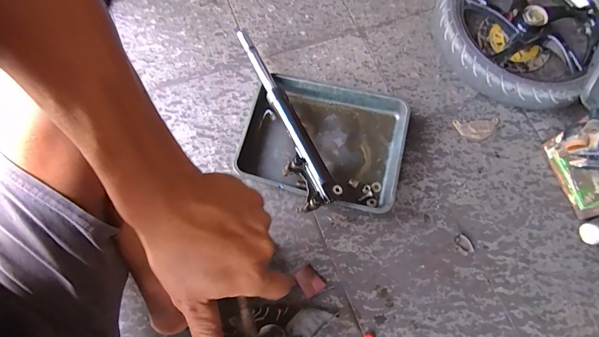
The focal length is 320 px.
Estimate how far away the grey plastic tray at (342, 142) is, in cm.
71.6
